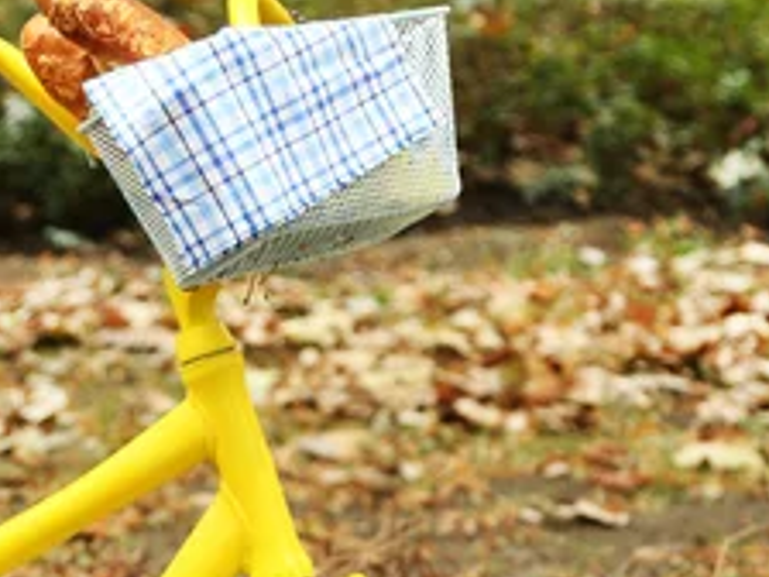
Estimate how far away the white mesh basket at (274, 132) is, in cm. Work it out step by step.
Edges: (91, 146), (452, 73)
Real span ≈ 30.5 cm
Span in pixels = √((452 − 91)² + (146 − 73)²) = 368 px
Focal length ≈ 2760 px
Distance = focal length × real span ÷ span in pixels = 2760 × 30.5 ÷ 368 = 228.8 cm
